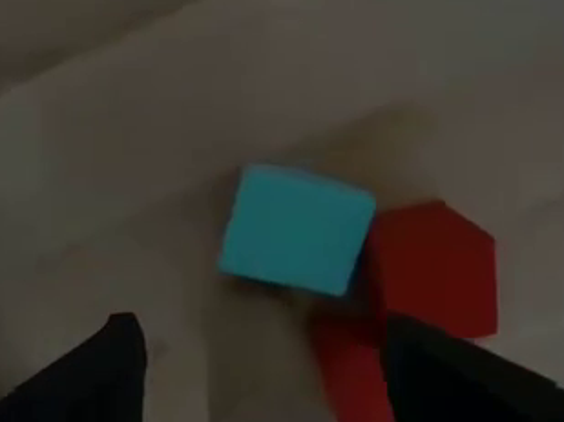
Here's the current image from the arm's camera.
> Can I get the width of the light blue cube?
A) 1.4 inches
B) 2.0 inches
A
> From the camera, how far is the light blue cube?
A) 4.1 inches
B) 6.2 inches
B
